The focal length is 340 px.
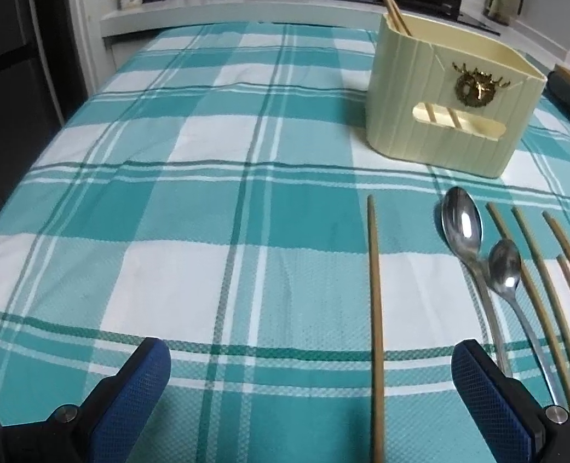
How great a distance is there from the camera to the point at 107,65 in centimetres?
66.3

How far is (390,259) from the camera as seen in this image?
232 millimetres

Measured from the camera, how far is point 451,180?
295mm

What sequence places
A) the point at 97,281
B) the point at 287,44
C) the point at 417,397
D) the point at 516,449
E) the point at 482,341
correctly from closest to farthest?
the point at 516,449
the point at 417,397
the point at 482,341
the point at 97,281
the point at 287,44

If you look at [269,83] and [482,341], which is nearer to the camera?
[482,341]

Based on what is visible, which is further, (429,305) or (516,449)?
(429,305)

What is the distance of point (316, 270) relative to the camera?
0.734 ft

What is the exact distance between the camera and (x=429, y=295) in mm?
211

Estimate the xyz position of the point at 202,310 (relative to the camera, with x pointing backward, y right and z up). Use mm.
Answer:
(-201, -52, -48)

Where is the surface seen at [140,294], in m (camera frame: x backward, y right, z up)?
(-0.207, -0.096, -0.041)

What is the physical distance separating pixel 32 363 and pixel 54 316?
3.8cm

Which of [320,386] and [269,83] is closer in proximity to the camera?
[320,386]

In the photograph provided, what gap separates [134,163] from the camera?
298 mm

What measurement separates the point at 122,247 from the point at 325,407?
17.8 cm

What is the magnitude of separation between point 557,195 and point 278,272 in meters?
0.335

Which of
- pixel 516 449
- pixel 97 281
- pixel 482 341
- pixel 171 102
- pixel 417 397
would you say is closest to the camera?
pixel 516 449

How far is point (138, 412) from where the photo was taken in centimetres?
8.4

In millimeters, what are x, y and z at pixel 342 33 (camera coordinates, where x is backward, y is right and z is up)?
(-598, 110, 407)

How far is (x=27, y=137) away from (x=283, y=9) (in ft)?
2.528

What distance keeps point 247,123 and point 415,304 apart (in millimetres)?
246

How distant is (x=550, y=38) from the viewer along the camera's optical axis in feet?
2.239

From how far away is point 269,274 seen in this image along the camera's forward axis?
8.68 inches

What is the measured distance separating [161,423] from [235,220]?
5.98 inches
